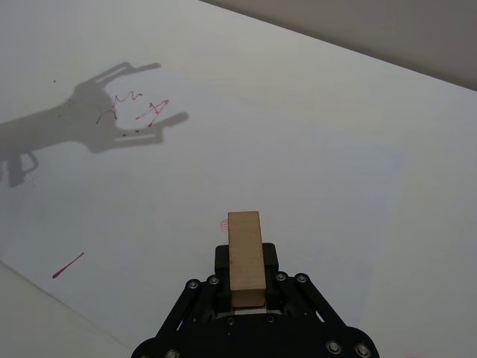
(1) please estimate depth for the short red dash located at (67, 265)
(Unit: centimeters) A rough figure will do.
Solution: 18 centimeters.
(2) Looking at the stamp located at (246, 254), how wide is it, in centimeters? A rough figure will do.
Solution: 2 centimeters, roughly.
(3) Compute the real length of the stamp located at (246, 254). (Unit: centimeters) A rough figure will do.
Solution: Roughly 5 centimeters.
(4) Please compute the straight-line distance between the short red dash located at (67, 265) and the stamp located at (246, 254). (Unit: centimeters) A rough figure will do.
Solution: roughly 11 centimeters
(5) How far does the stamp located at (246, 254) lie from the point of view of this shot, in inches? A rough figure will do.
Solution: The camera is 6 inches from the stamp located at (246, 254).
